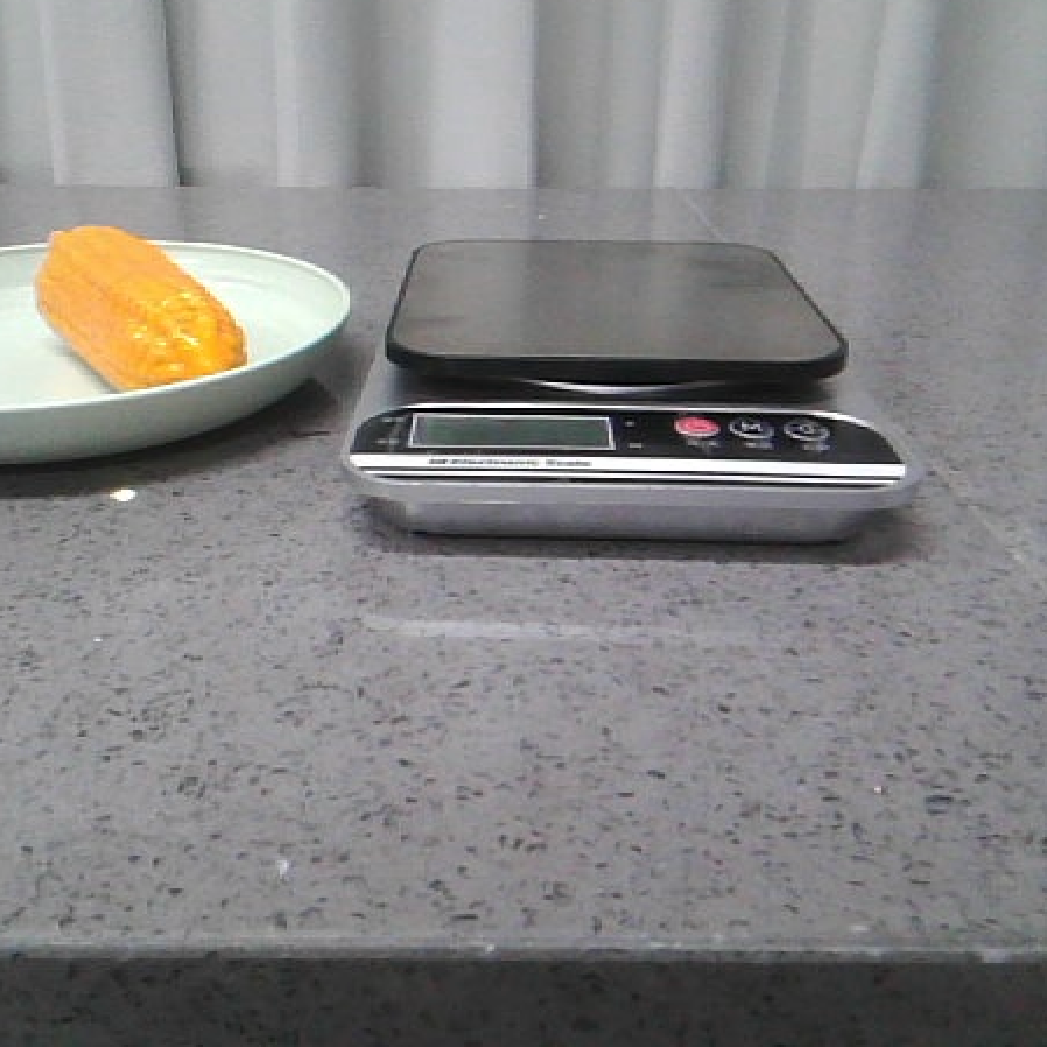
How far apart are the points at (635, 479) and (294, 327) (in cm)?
20.0
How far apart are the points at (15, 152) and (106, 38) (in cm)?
13.0
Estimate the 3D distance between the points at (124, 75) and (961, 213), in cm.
59.3
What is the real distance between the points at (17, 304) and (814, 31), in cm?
58.2
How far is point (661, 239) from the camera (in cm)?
77.3
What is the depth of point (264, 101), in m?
0.78
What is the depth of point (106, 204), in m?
0.77
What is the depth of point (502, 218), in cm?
76.8
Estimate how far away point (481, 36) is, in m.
0.73
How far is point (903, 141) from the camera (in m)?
0.75
